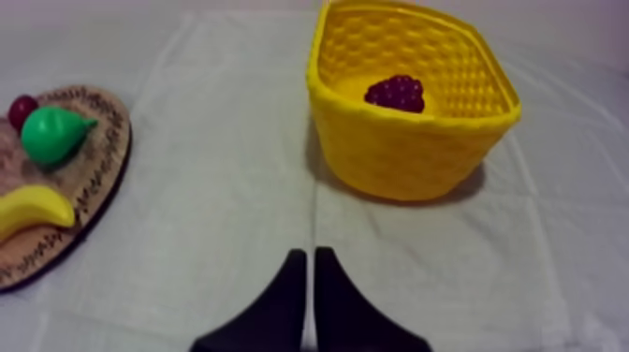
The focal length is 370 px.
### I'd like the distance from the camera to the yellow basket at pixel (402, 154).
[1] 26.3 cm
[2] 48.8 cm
[1] 26.3 cm

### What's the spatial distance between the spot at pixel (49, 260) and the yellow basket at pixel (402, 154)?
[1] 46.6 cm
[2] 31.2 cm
[2] 31.2 cm

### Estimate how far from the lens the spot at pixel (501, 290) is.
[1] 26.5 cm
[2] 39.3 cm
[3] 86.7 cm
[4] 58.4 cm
[1] 26.5 cm

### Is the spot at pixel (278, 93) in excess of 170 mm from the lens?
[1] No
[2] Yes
[2] Yes

